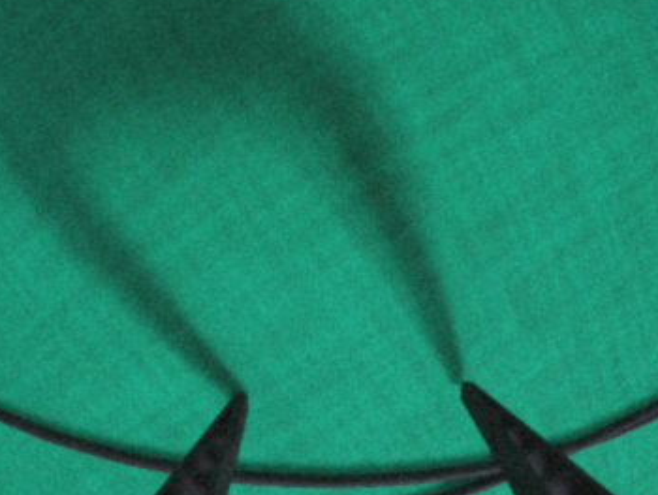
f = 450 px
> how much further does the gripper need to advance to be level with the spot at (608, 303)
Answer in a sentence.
In the gripper's forward direction, the gap from the tips to the spot at (608, 303) measures 0.005 m.
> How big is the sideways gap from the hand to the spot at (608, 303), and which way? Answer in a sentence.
I need to move sideways to line up with the spot at (608, 303), and the move is 0.103 m right.
